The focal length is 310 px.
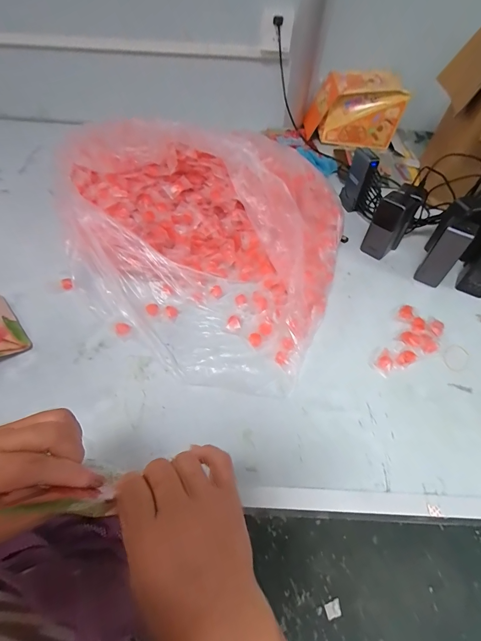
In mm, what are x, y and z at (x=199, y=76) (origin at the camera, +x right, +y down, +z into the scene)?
(-105, -616, 782)

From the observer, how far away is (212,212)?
25.11 inches

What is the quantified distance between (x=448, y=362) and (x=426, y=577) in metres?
0.706

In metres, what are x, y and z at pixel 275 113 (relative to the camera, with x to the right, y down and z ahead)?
(0.113, -0.675, 1.009)

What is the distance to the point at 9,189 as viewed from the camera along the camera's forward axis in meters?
0.755

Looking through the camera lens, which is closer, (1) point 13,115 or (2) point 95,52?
(2) point 95,52

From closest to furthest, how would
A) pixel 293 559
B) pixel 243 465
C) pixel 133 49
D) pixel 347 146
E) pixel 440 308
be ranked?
pixel 243 465 → pixel 440 308 → pixel 133 49 → pixel 293 559 → pixel 347 146

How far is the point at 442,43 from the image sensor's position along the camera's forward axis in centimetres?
97.3

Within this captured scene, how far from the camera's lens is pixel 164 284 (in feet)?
1.879

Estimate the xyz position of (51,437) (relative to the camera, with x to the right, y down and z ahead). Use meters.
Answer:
(-0.129, 0.080, 0.211)

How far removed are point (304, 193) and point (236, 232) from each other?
5.93 inches

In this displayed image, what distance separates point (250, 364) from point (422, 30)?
46.85 inches

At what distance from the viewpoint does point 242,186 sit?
1.934 ft

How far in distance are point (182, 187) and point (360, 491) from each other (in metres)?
0.590

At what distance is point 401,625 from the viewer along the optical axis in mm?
772

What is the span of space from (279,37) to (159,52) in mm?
342

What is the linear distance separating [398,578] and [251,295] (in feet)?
2.900

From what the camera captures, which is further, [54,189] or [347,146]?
[347,146]

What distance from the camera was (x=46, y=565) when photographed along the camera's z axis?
0.322m

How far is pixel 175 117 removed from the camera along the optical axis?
97.1cm

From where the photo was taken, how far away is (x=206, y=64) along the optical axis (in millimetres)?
745

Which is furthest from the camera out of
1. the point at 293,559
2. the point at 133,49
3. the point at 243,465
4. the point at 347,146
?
the point at 347,146

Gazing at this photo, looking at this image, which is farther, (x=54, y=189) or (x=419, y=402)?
(x=54, y=189)
